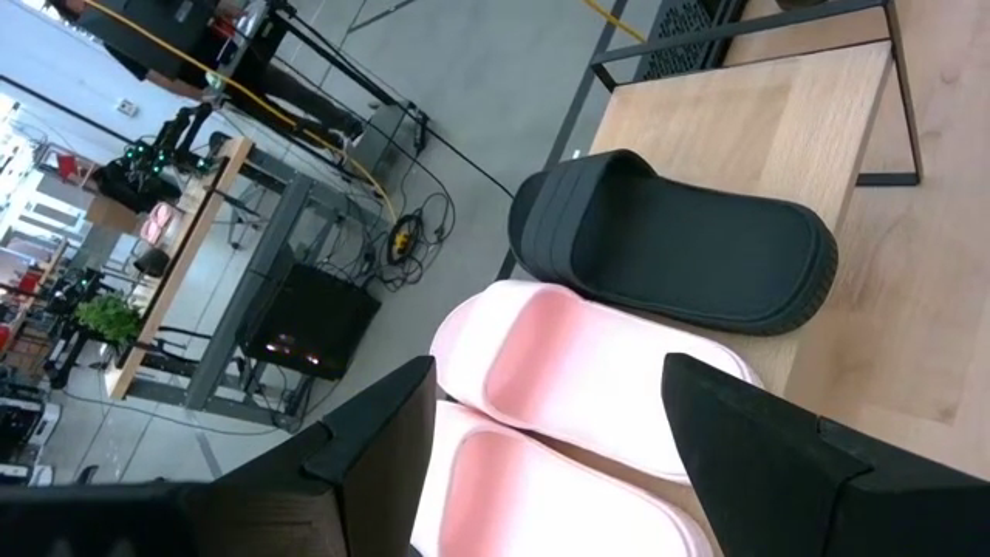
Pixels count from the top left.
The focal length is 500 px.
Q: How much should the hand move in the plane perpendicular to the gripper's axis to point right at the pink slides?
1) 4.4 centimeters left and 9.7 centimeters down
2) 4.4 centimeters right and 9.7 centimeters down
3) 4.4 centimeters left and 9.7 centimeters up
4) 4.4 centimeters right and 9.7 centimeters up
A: 2
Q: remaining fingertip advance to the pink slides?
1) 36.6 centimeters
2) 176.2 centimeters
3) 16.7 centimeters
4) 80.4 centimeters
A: 3
